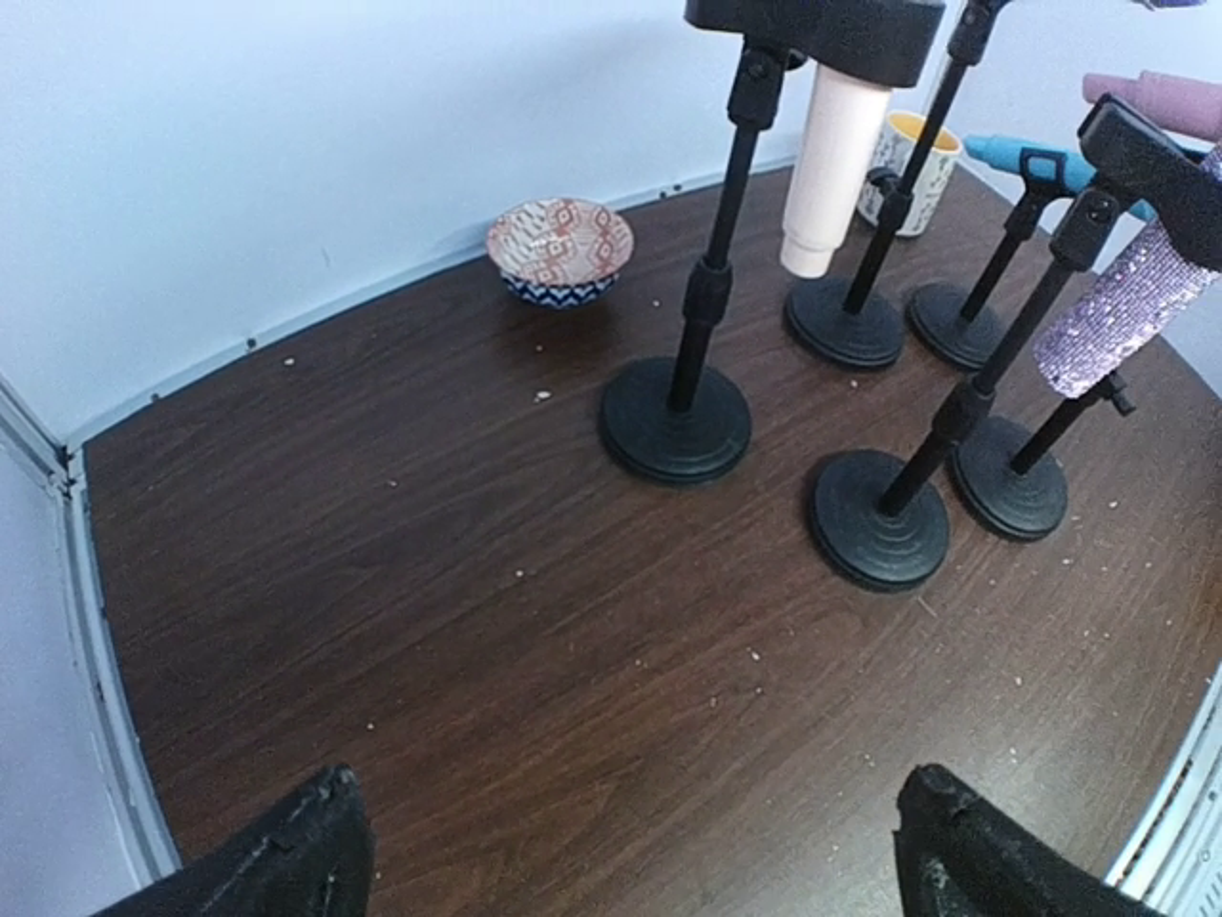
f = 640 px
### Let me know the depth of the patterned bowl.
21.0 inches.

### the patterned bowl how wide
4.5 inches.

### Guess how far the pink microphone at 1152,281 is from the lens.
7.9 inches.

